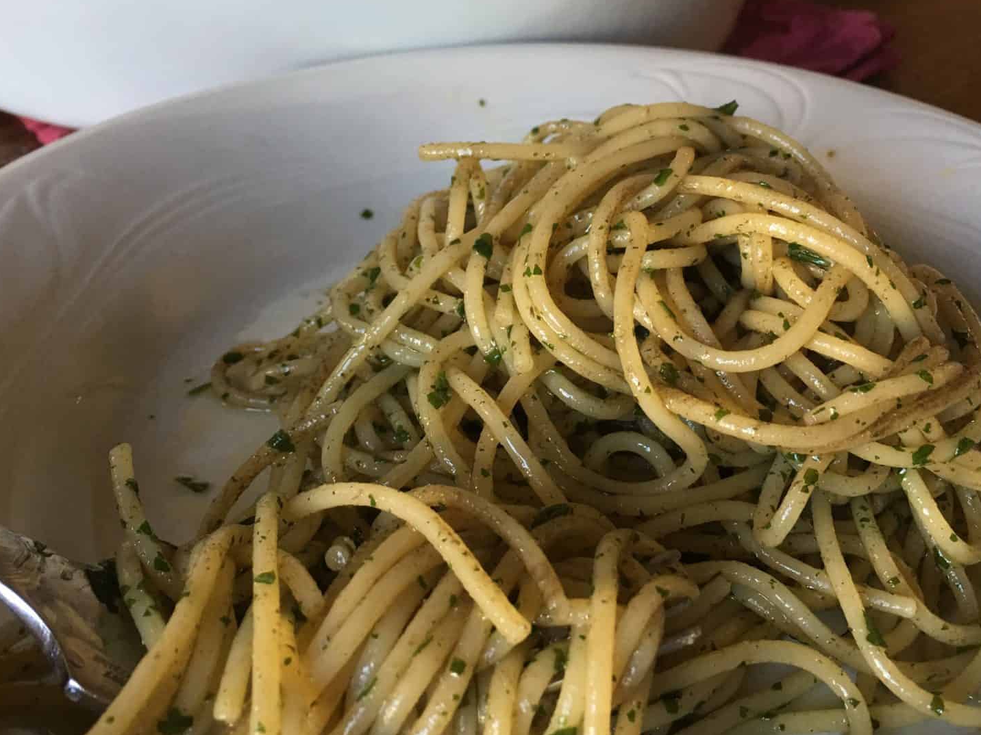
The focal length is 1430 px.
Measured from the camera, the closer of the pink cloth napkin and the spot at pixel <560, 328> is the spot at pixel <560, 328>.
In this image, the depth of the spot at pixel <624, 421> is roughly 288 millimetres.
The camera depth at the spot at pixel <10, 375> is 287 millimetres.
The spot at pixel <892, 599> is at a depth of 269 millimetres.
Measured in 3D, the distance from the spot at pixel <624, 421> to the pink cloth napkin @ <765, 42> is 166 millimetres.
The real-world distance between the spot at pixel <892, 599> and the spot at pixel <10, 375> is approximately 179 millimetres.
